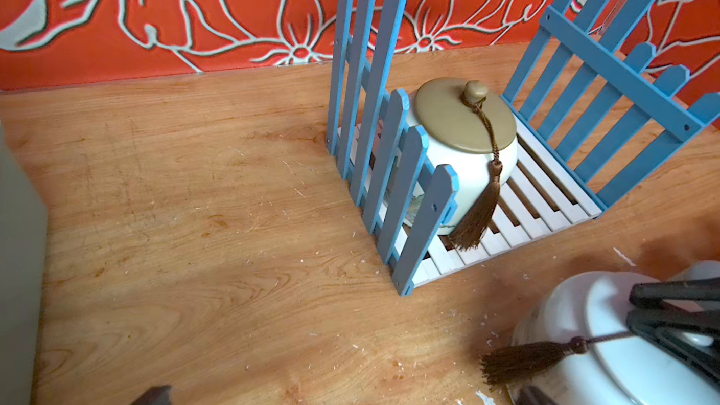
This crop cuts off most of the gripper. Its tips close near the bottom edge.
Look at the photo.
The tassel seen at (508, 364) — depth? I need it in centimeters. Return JSON. Answer: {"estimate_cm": 26.9}
Do you need to move left to be aligned with the tassel seen at (508, 364)? Return JSON. Answer: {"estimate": false}
